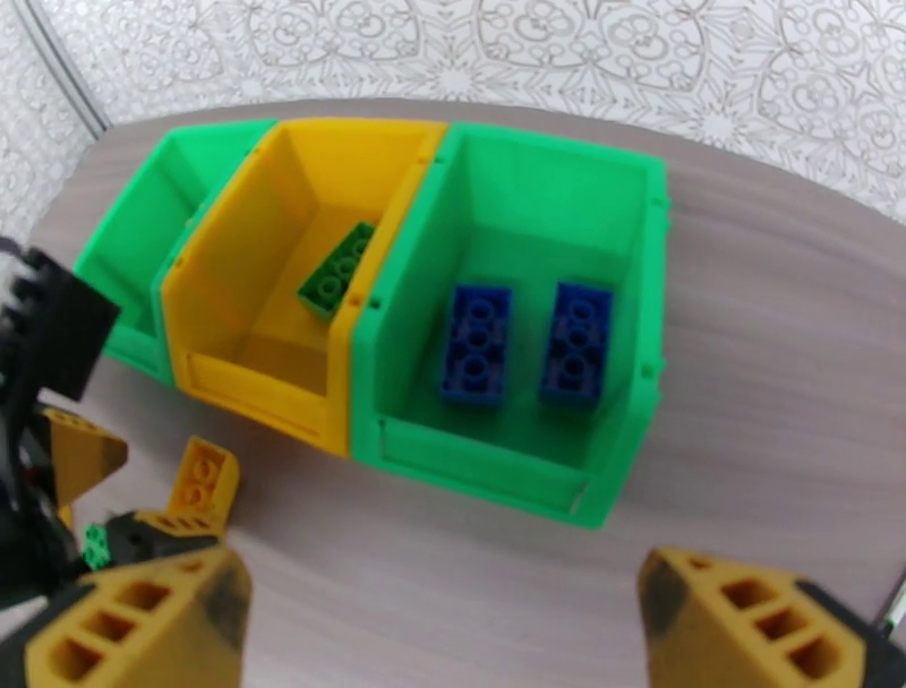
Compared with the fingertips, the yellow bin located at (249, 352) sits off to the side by 12.9 cm left.
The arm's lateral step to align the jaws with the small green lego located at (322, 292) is 7.7 cm left.
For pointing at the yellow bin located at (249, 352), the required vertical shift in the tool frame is down.
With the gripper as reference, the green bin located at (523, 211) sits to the right.
